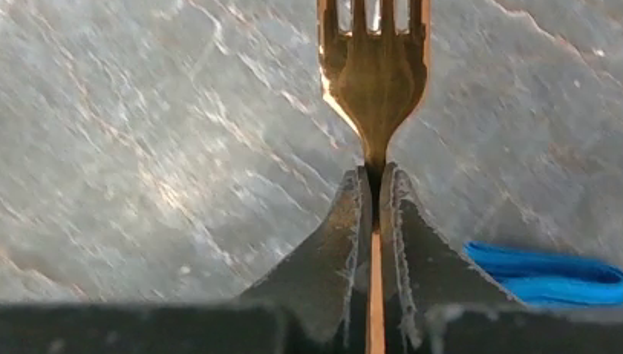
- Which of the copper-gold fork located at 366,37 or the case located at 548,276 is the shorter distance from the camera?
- the copper-gold fork
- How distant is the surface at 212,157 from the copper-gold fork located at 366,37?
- around 128mm
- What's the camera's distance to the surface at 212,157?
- around 253mm
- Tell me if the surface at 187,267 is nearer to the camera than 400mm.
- yes
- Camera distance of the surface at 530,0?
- around 237mm
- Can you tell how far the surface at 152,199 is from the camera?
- around 257mm
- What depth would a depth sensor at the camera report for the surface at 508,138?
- around 250mm
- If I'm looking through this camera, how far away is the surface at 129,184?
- around 256mm
